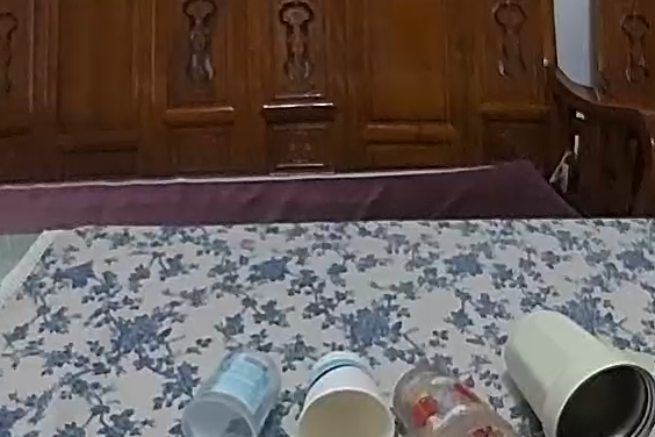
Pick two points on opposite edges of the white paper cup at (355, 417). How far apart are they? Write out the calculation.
True size: about 7.1 cm
Opposite edges: (301, 403), (395, 429)
Size in the image = sqrt((395 - 301)^2 + (429 - 403)^2) = 98 px
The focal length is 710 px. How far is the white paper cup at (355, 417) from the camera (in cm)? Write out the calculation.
Depth = focal length * true size / size in the image = 710 * 7.1 / 98 = 51.4 cm
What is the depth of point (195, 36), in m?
1.540
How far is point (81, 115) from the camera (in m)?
1.565
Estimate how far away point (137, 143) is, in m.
1.574
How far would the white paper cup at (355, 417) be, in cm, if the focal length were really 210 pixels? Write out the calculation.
Depth = focal length * true size / size in the image = 210 * 7.1 / 98 = 15.2 cm
